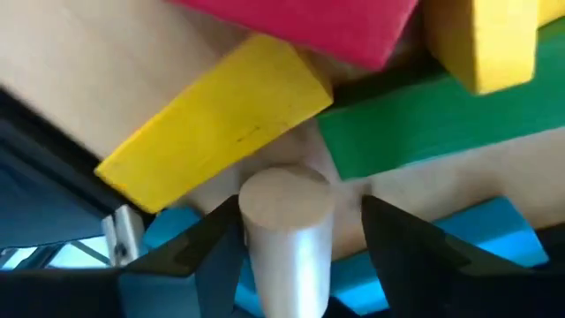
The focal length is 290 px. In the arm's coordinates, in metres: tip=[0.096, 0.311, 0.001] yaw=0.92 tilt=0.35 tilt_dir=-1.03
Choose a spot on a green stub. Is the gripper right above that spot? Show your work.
Green stub: at (404, 117)
Where the gripper would land: (312, 208)
Error right in the image ~ 0.020 m
Error up in the image ~ 0.046 m
Image right, in the arm's axes = (cos(yaw), sin(yaw)) = (cos(0.92), sin(0.92)) = (0.606, 0.796)
Image up, in the arm's axes = (-sin(yaw), cos(yaw)) = (-0.796, 0.606)
Move = error right * image right + error up * image up = 0.020 * (0.606, 0.796) + 0.046 * (-0.796, 0.606) = (-0.024, 0.044) m
New position = tip + move = (0.096, 0.311) + (-0.024, 0.044) = (0.072, 0.355) m
Distance to move = sqrt((-0.024)**2 + 0.044**2) = 0.050 m
Lined up (within 0.02 m)? 0.050 >= 0.02, so no
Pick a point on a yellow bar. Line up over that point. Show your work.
Yellow bar: at (261, 93)
Where the gripper would land: (312, 208)
Error right in the image ~ -0.016 m
Error up in the image ~ 0.051 m
Image right, in the arm's axes = (cos(yaw), sin(yaw)) = (cos(0.92), sin(0.92)) = (0.606, 0.796)
Image up, in the arm's axes = (-sin(yaw), cos(yaw)) = (-0.796, 0.606)
Move = error right * image right + error up * image up = -0.016 * (0.606, 0.796) + 0.051 * (-0.796, 0.606) = (-0.050, 0.018) m
New position = tip + move = (0.096, 0.311) + (-0.050, 0.018) = (0.046, 0.329) m
Distance to move = sqrt((-0.050)**2 + 0.018**2) = 0.053 m
Lined up before the move (within 0.02 m)? 0.053 >= 0.02, so no
